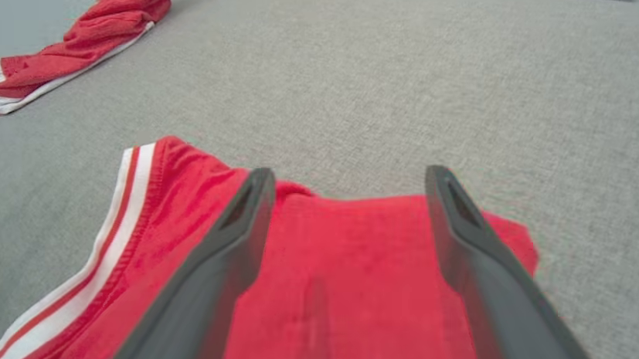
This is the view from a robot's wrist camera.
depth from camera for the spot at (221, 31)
37.7 centimetres
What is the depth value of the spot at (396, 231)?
16.9 centimetres
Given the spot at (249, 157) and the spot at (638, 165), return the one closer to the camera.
the spot at (638, 165)
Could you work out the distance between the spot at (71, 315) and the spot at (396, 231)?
15.7 centimetres
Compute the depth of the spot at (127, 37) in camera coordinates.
41.3 centimetres
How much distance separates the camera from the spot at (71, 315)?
18.6 centimetres
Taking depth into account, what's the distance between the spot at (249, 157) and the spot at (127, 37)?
27.5 centimetres
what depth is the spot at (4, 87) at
39.0 centimetres
